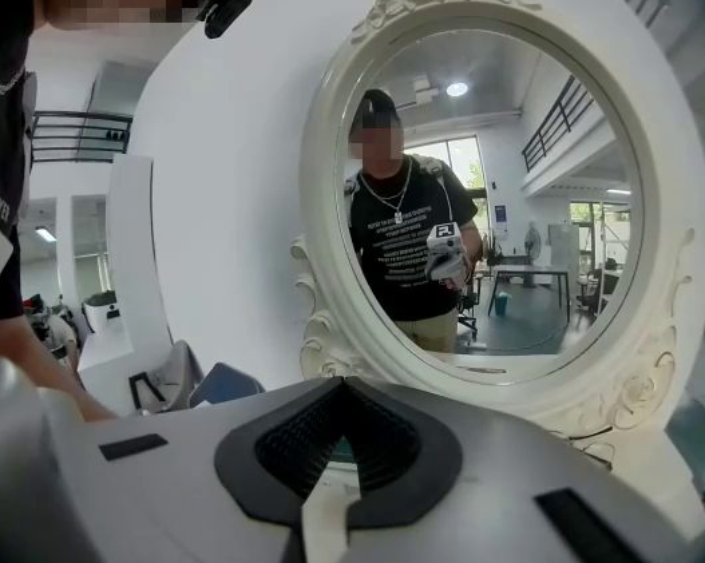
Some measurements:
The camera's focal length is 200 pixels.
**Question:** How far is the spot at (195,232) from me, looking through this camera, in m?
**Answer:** 0.558 m

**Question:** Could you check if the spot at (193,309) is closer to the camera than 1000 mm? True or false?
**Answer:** true

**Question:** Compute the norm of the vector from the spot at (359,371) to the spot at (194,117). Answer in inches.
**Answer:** 38.7 in

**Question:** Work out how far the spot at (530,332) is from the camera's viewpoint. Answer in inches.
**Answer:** 88.9 in

